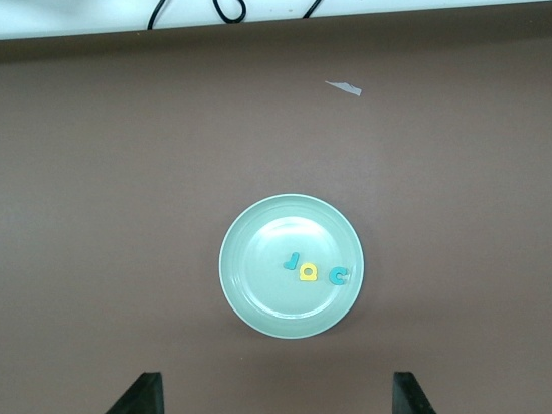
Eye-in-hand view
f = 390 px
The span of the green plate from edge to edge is 0.20 meters.
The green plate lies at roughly 0.55 meters from the camera.
